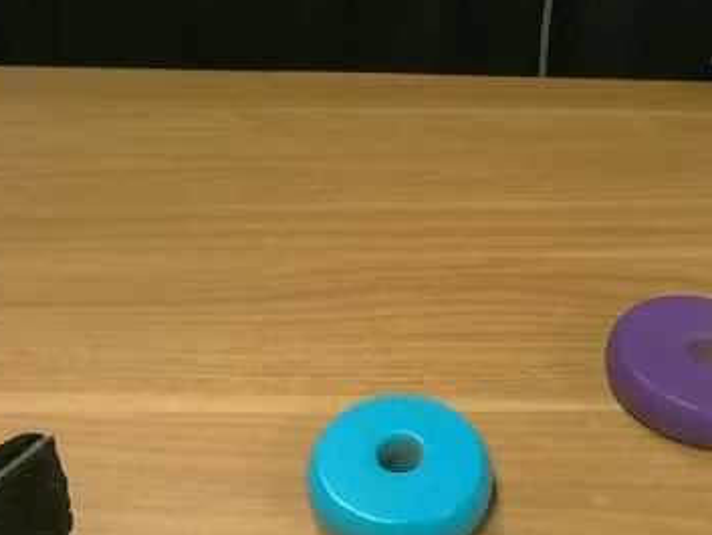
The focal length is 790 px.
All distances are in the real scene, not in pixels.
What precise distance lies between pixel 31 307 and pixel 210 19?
37.3 centimetres

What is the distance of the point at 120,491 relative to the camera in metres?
0.288

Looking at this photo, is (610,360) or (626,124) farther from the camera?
(626,124)

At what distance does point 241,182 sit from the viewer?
1.526ft

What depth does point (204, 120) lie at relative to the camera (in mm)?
536

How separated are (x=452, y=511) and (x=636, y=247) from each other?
0.685 feet

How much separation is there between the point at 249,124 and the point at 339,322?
8.54 inches

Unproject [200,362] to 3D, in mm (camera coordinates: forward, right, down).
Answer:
(340, -64, 39)

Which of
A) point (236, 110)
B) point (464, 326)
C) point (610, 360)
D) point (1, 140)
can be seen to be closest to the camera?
point (610, 360)

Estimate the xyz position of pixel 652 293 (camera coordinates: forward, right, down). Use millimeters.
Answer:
(372, 143, 13)

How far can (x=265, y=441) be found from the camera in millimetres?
305

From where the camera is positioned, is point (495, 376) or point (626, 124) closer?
point (495, 376)

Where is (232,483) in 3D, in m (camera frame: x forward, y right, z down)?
(0.289, -0.043, 0.076)

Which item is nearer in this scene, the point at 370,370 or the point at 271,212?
the point at 370,370

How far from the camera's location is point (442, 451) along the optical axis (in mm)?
272

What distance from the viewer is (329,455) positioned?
0.272 m

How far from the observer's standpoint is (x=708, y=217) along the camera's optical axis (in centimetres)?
42.6

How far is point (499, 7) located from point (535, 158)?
212mm

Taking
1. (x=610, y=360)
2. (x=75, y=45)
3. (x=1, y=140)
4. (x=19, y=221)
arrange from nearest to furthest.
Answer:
(x=610, y=360) < (x=19, y=221) < (x=1, y=140) < (x=75, y=45)

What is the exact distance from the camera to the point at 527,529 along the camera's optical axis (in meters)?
0.268

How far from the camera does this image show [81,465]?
29.8 centimetres

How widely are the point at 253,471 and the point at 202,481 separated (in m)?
0.018

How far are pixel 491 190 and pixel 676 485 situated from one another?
8.48 inches
